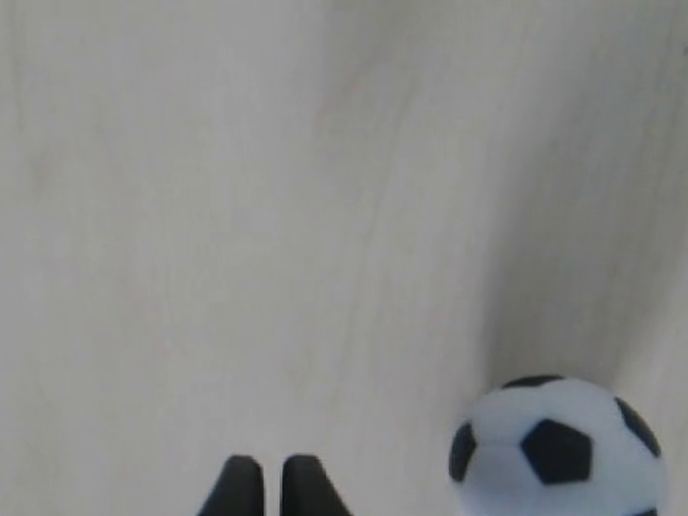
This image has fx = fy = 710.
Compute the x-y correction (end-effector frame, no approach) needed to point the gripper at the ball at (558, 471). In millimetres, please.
Right by 45 millimeters; up by 9 millimeters
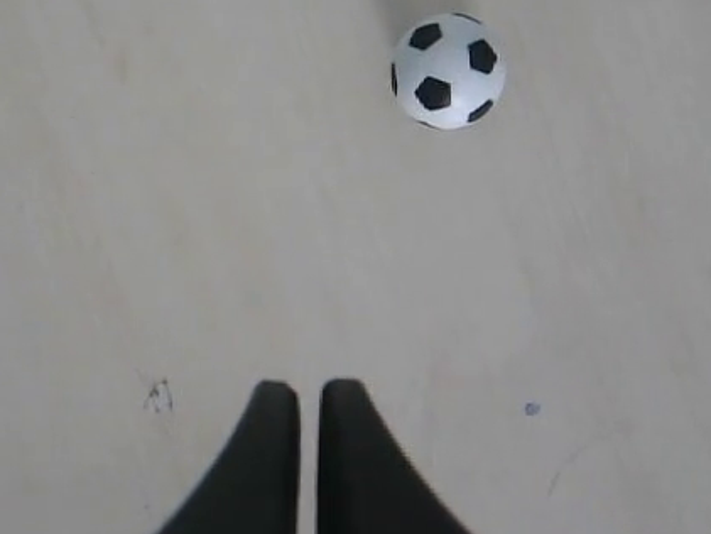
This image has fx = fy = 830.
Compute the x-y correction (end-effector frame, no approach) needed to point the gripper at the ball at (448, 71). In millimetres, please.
Right by 41 millimeters; up by 26 millimeters
